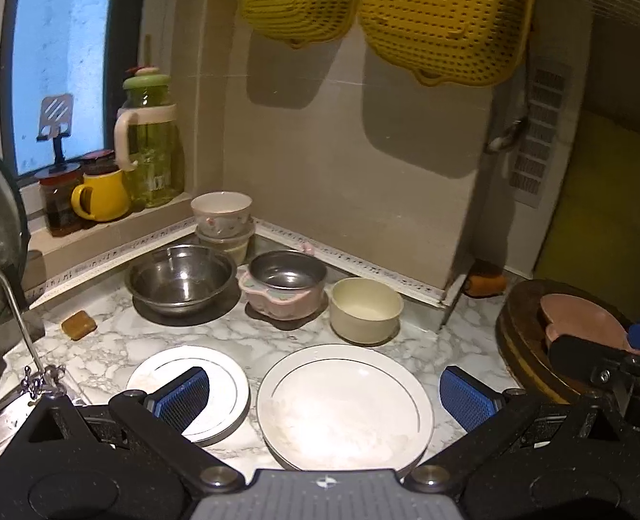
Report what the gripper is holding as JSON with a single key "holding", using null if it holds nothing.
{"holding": null}
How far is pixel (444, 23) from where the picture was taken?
326 millimetres.
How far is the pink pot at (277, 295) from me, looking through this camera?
489 millimetres.
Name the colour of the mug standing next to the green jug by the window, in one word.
Yellow
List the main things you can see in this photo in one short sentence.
White plates, several bowls, a yellow mug, a green jug and hanging yellow baskets are in view around a marble counter.
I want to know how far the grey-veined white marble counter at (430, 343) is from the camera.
520 millimetres.
